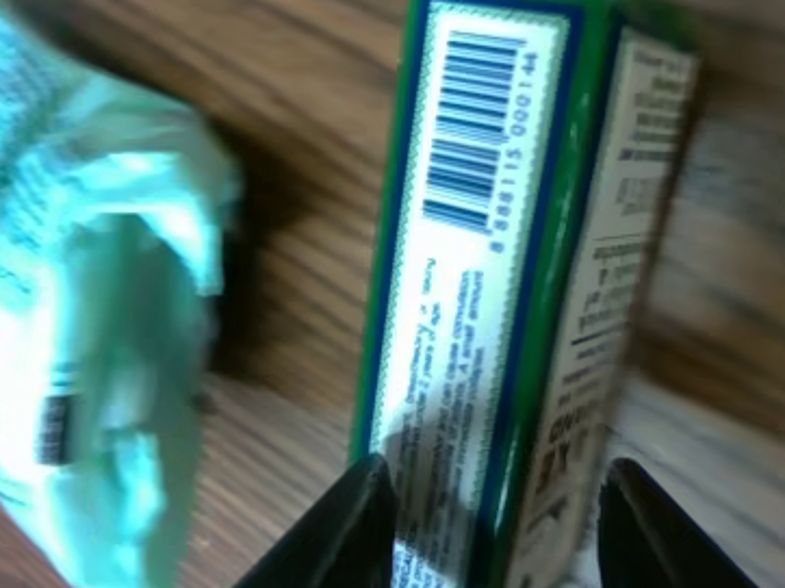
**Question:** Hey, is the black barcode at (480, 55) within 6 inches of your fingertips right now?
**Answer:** Yes.

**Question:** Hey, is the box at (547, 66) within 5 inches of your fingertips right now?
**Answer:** Yes.

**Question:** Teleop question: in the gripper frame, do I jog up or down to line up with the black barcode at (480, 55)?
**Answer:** Up.

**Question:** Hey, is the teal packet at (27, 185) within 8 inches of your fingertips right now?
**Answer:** Yes.

